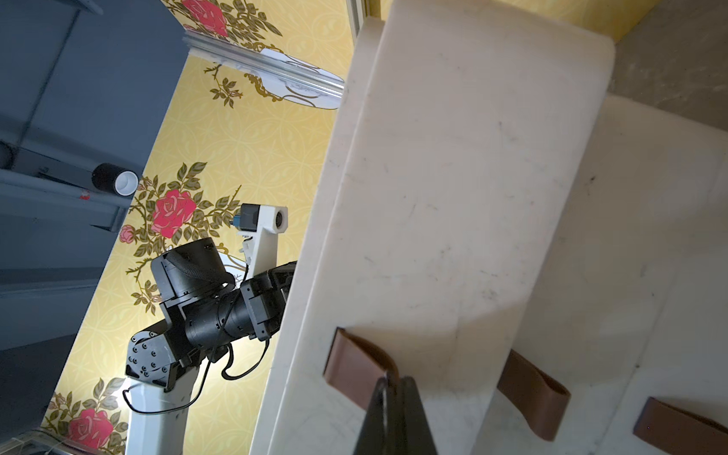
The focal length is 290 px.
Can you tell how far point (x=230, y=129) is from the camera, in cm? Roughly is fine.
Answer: Around 83 cm
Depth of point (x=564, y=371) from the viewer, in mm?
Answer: Around 133 mm
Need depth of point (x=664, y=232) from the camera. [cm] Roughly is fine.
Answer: Around 12 cm
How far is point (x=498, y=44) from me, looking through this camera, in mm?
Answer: Around 88 mm
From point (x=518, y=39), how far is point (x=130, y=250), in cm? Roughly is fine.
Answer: Around 97 cm
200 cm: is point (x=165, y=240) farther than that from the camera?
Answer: No
